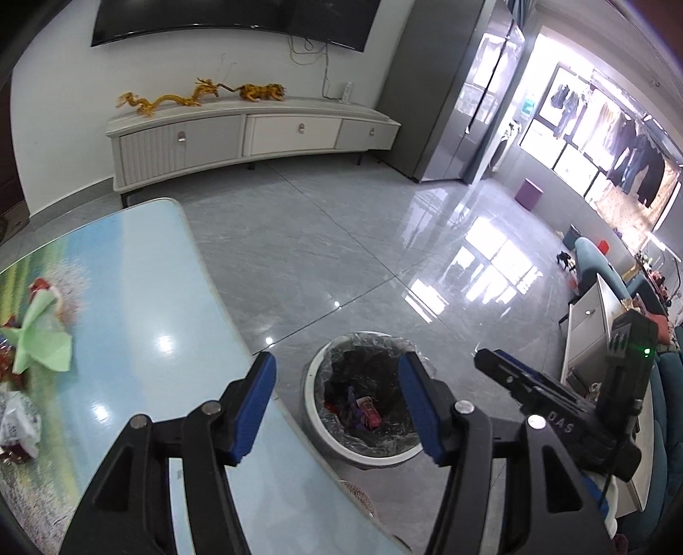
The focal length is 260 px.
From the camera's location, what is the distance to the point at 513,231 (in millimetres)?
1956

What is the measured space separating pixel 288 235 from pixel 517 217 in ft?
8.49

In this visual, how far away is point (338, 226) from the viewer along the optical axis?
1169mm

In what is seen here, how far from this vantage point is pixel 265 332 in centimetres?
72.9

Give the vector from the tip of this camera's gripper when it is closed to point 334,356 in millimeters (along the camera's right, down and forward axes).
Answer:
(-6, 81, 305)

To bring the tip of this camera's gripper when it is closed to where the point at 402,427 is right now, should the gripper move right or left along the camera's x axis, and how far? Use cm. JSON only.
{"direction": "right", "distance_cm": 12.2}

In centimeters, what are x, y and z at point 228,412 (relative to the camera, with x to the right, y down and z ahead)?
(-3.6, 4.1, 7.4)

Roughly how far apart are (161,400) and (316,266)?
830 mm

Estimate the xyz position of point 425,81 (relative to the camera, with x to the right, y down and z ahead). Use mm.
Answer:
(622, -1456, 1350)

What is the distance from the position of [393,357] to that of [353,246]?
2.331 ft

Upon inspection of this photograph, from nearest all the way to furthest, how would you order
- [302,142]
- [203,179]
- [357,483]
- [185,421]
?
[185,421], [357,483], [203,179], [302,142]

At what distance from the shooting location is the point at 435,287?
42.40 inches

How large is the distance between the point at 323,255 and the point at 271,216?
0.31 metres

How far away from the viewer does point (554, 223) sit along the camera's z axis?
107.22 inches

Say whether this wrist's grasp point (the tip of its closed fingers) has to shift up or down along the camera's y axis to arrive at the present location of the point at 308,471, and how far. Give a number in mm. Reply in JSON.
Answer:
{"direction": "down", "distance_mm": 96}

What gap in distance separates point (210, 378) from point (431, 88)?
6.634 ft

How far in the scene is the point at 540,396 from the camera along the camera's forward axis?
116 mm

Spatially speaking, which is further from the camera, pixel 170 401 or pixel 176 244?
pixel 176 244

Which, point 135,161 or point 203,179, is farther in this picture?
point 203,179

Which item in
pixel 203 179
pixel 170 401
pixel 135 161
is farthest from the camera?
pixel 203 179

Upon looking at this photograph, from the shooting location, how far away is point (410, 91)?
1475mm

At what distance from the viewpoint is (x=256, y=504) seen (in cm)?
12.6

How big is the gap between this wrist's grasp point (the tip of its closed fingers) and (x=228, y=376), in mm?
105

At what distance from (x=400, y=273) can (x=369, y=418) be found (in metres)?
0.68

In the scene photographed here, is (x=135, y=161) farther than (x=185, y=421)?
Yes

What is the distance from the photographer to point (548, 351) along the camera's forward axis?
3.390 feet

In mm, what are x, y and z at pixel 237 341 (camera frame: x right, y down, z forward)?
(-84, 45, 205)
